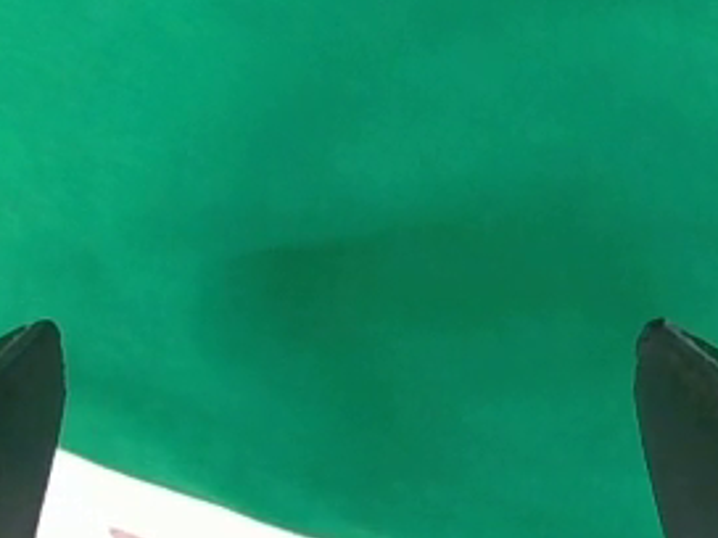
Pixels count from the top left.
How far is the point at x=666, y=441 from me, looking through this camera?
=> Looks like 14 cm.
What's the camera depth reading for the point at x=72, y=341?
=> 19 cm.
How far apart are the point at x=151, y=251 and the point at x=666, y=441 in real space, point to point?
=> approx 9 cm
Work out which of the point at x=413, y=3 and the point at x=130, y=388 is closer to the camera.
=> The point at x=413, y=3 is nearer.
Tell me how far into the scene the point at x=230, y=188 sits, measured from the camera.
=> It's about 17 cm away.
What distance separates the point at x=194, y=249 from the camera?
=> That's 18 cm.
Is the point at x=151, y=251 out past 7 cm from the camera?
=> yes
